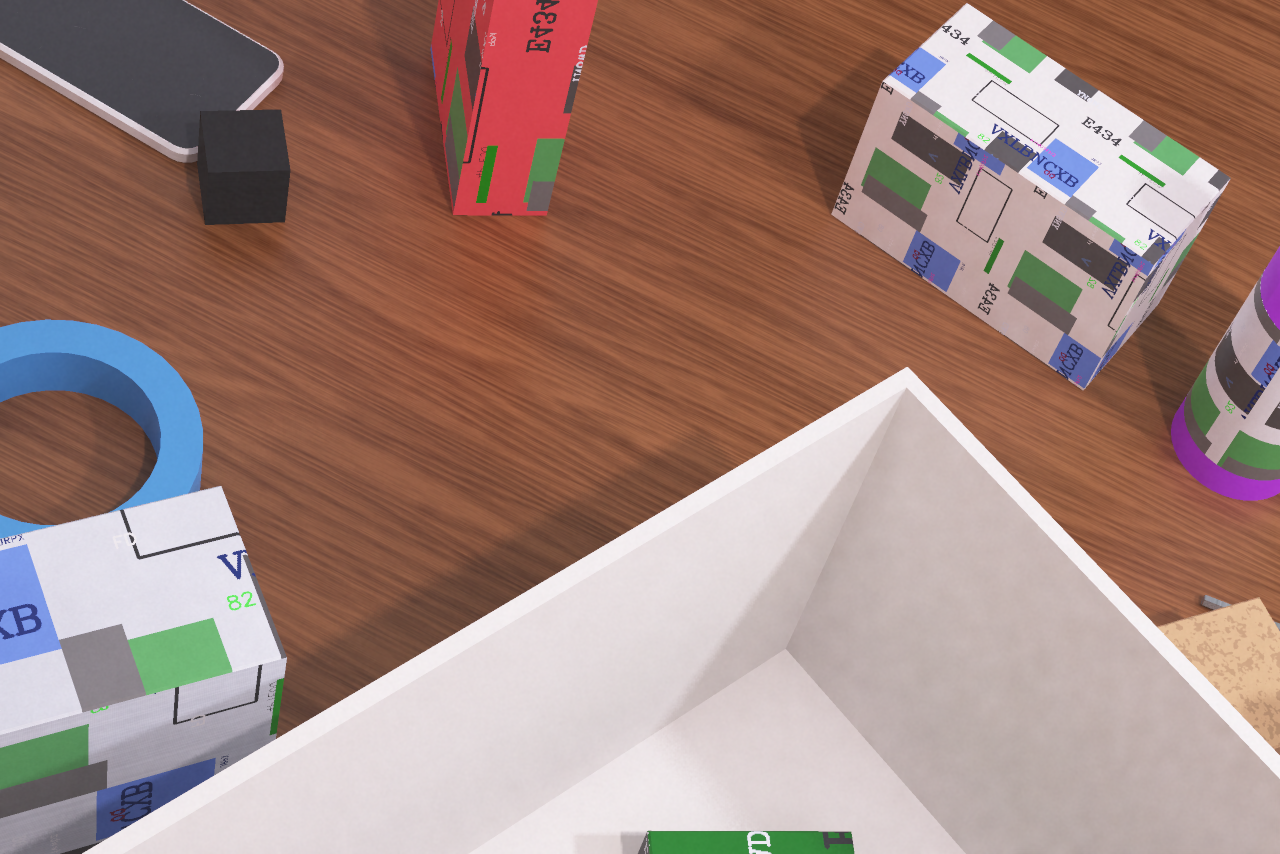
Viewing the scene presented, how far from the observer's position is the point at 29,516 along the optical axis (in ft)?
2.922

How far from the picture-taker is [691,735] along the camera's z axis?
88.5cm

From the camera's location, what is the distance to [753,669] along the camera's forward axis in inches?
35.68

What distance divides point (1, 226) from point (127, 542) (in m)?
0.295

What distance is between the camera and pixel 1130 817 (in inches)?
31.06

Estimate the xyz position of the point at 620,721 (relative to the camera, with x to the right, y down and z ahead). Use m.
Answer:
(-0.007, 0.102, 0.845)

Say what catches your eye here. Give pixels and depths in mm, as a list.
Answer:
- block [243,166]: 962 mm

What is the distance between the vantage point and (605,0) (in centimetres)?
109.8

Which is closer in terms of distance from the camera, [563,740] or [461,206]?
[563,740]

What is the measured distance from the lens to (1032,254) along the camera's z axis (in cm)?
98.8

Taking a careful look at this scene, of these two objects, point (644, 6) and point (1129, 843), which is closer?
point (1129, 843)

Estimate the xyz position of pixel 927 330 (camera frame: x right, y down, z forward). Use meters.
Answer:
(0.120, -0.040, 1.021)

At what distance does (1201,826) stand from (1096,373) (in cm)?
29.6

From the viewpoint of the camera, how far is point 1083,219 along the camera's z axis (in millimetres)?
959

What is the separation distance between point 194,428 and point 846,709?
0.261 meters

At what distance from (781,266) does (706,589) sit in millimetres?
260

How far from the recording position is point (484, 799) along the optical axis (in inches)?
31.86

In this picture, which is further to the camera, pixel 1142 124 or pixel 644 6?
pixel 644 6
